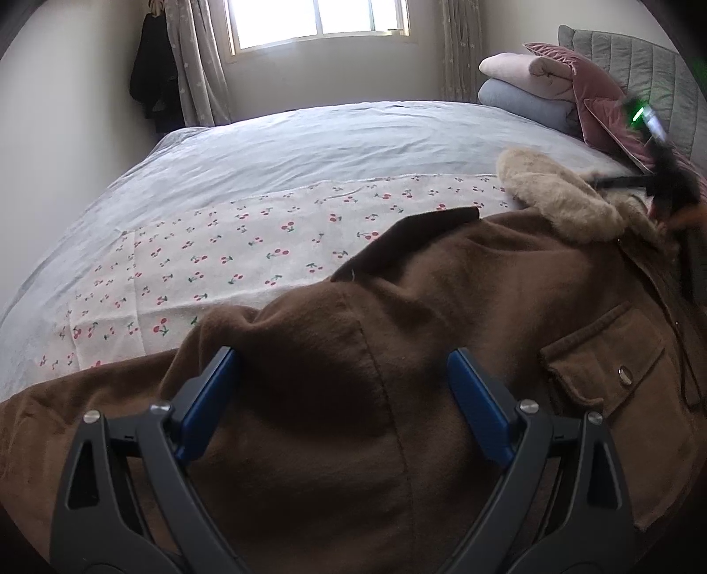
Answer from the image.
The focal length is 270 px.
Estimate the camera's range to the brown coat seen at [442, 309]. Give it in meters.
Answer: 0.129 m
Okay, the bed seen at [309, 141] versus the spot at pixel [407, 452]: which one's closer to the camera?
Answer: The spot at pixel [407, 452]
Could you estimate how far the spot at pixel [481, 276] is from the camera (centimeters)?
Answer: 14.7 cm
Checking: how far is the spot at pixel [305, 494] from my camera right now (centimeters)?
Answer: 7.9 cm
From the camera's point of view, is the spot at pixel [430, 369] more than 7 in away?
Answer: No
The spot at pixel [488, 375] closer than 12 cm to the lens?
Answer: Yes
